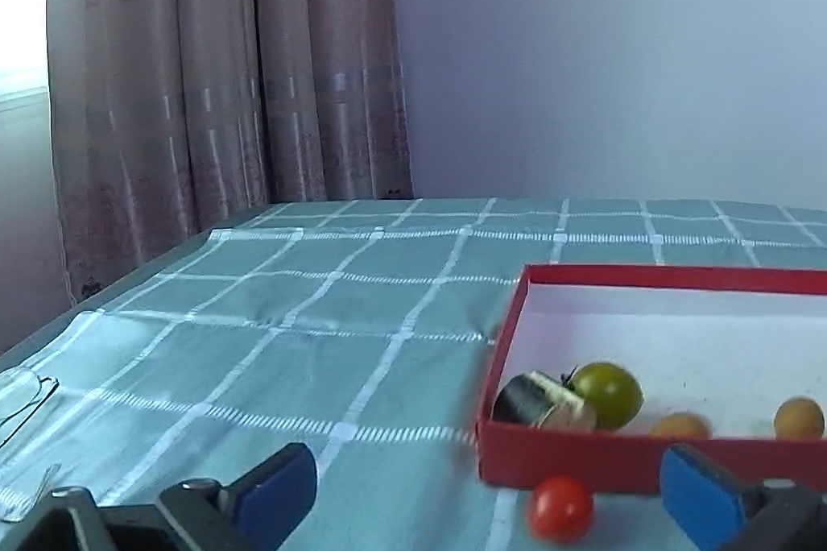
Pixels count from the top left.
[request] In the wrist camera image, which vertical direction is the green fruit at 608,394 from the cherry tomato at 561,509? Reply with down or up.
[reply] Up.
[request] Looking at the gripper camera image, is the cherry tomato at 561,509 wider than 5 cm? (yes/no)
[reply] No.
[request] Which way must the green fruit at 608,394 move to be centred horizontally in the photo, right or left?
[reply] Left.
